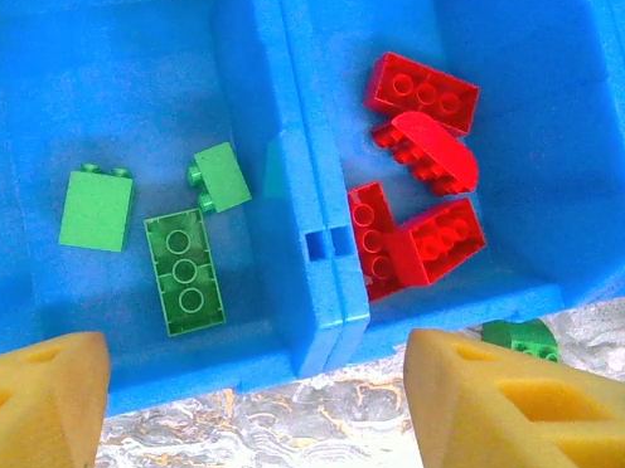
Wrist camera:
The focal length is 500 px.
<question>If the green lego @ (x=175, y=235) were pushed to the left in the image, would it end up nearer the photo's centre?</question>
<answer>no</answer>
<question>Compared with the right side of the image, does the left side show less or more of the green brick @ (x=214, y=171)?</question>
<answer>more</answer>
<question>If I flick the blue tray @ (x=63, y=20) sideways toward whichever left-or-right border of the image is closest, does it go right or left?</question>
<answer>left</answer>
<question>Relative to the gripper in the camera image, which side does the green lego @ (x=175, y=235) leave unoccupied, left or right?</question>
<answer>right</answer>
